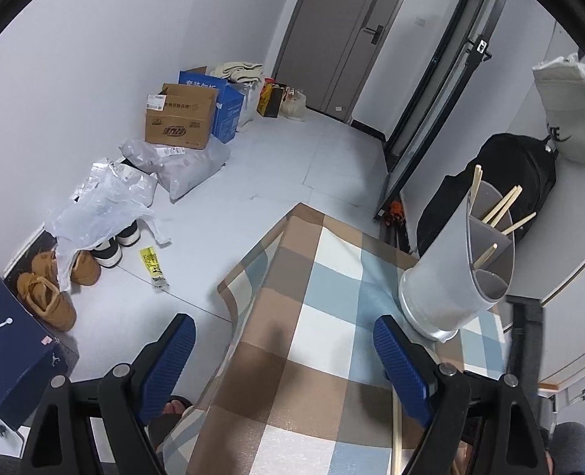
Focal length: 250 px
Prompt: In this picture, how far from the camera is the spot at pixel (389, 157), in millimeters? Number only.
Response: 1954

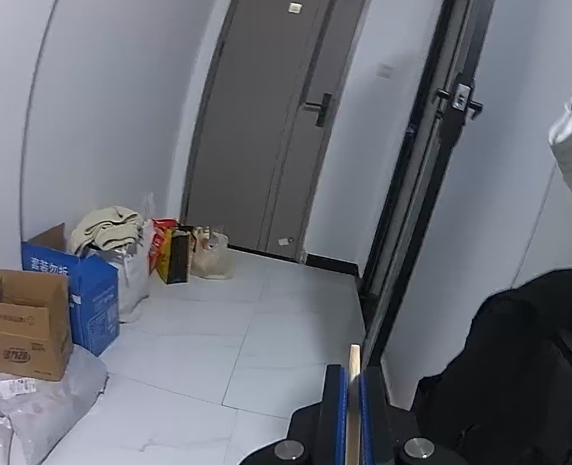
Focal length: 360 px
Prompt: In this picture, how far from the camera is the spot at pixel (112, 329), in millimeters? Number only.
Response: 1191

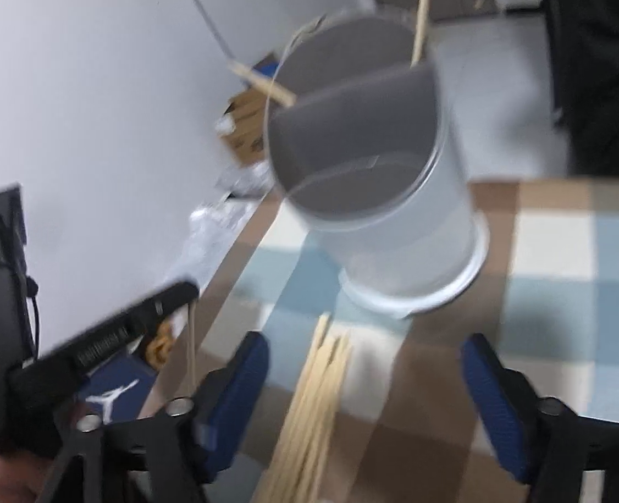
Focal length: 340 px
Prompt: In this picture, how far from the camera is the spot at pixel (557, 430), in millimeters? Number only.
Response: 53

